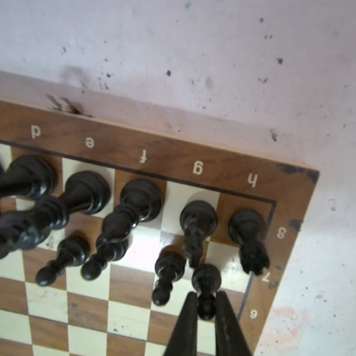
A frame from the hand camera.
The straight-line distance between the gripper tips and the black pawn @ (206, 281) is 0.9cm.
